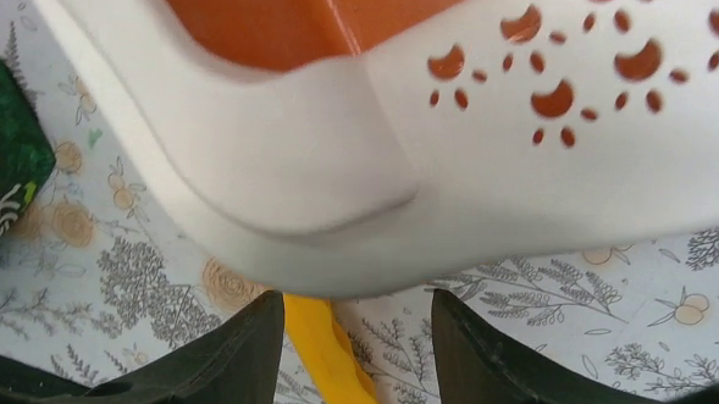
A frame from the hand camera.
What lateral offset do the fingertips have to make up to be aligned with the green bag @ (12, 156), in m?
Left by 0.179 metres

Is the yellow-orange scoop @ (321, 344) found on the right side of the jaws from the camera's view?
No

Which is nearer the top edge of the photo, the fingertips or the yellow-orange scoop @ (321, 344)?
The fingertips

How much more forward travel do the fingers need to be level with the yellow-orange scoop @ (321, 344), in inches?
1.1 inches

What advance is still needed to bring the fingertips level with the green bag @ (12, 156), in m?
0.109 metres

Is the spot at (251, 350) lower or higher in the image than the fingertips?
Lower

